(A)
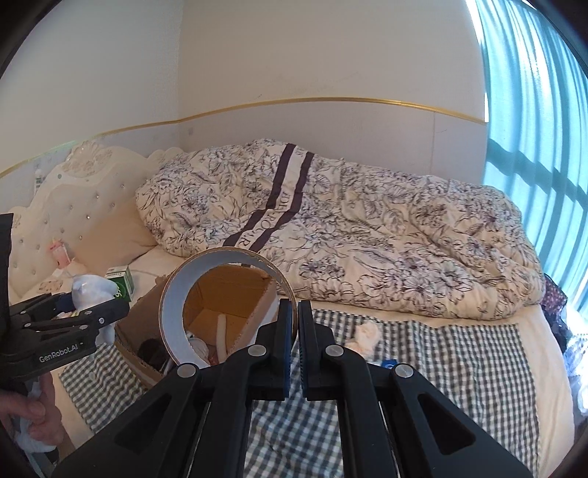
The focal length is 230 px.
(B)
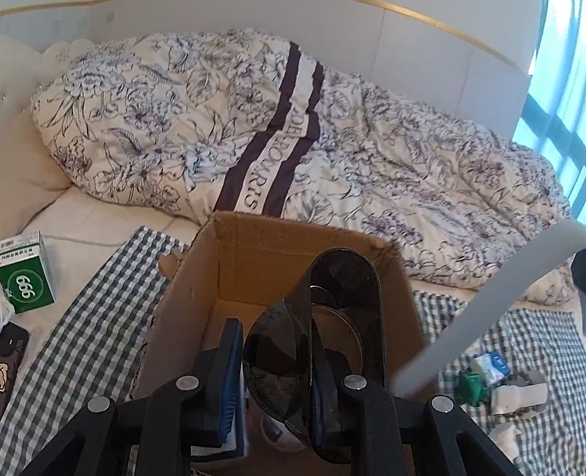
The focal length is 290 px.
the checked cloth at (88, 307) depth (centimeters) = 32.6
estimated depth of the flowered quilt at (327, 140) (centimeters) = 70.3
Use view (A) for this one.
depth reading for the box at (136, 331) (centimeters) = 32.3
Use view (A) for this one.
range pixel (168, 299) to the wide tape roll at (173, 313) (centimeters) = 1.0
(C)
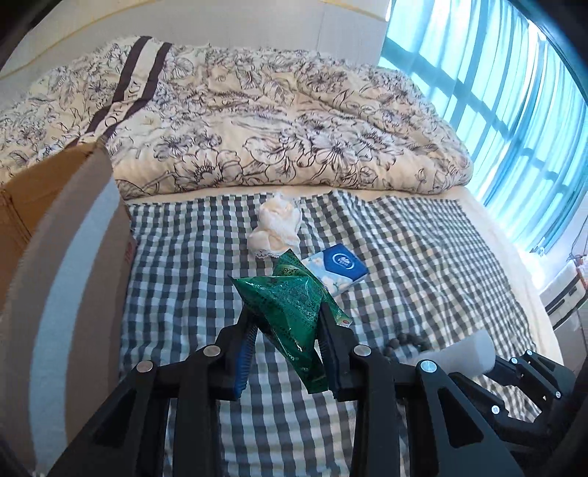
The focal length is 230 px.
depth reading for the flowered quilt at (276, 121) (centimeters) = 36.7
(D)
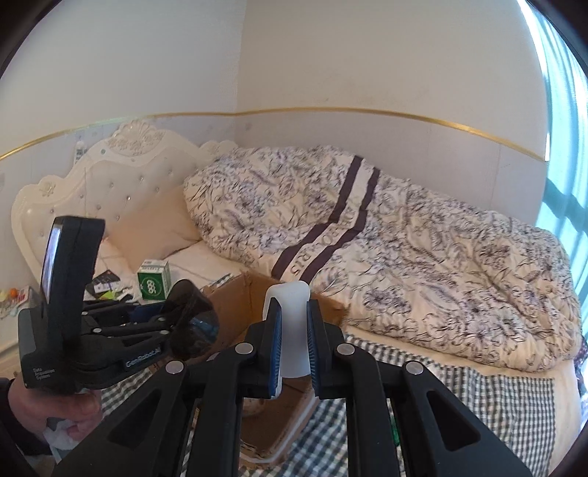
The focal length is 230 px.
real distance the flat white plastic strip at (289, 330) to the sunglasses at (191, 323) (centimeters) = 12.8
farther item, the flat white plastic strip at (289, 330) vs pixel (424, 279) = pixel (424, 279)
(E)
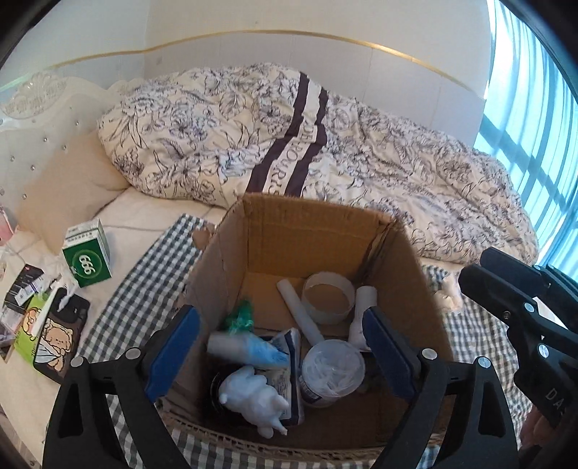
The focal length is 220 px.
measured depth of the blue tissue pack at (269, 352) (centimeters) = 19.0
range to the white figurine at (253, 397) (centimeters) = 15.9
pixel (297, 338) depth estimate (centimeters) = 22.1
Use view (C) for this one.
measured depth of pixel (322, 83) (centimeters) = 46.4
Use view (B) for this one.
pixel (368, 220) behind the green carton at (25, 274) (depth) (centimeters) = 24.1
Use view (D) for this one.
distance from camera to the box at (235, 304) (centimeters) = 42.5
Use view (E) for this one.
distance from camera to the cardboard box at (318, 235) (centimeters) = 29.8
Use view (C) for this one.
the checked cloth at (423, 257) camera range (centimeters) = 29.2
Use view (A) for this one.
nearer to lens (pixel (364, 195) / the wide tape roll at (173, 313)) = wide tape roll at (173, 313)
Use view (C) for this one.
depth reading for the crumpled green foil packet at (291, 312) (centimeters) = 10.3
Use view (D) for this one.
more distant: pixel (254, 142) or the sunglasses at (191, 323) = pixel (254, 142)
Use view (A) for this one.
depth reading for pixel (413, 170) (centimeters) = 100.1
